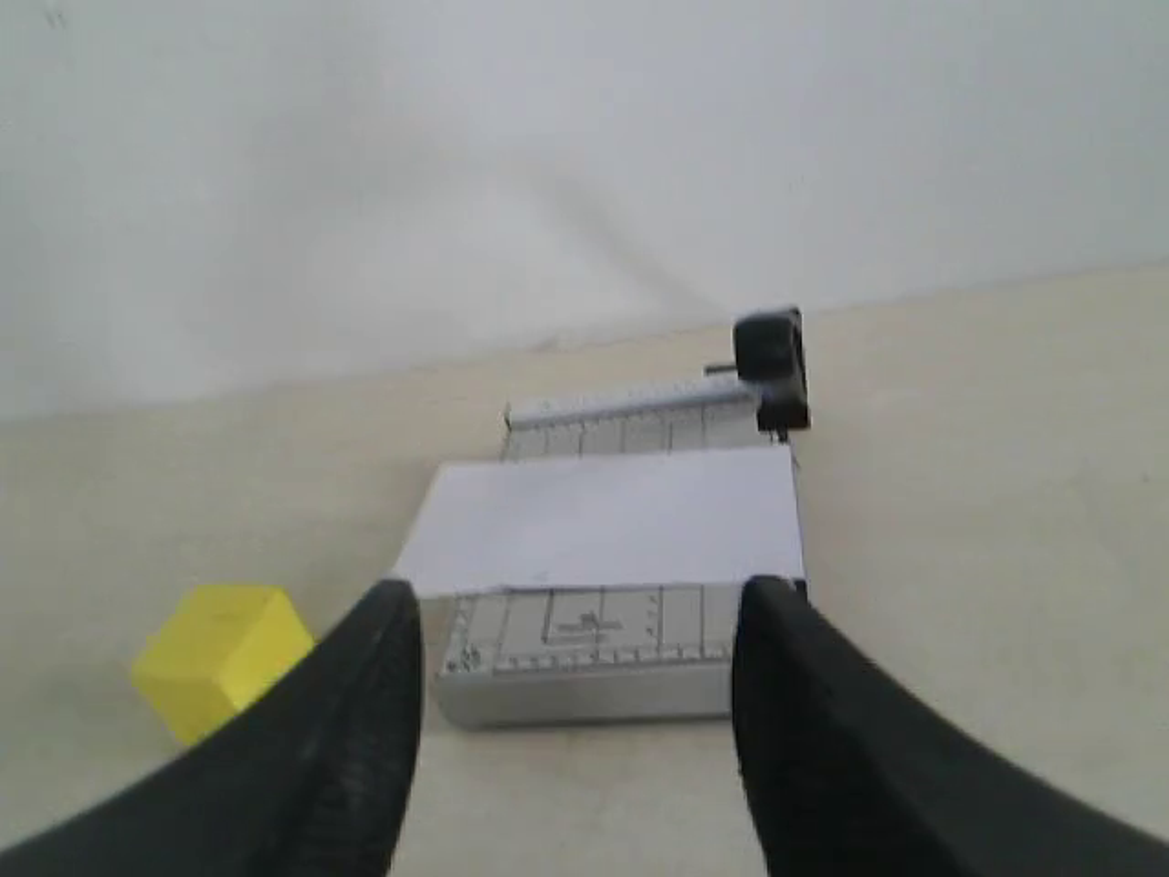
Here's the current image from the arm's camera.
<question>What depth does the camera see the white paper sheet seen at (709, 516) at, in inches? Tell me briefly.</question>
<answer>Looking through the camera, the white paper sheet seen at (709, 516) is about 19.3 inches away.</answer>
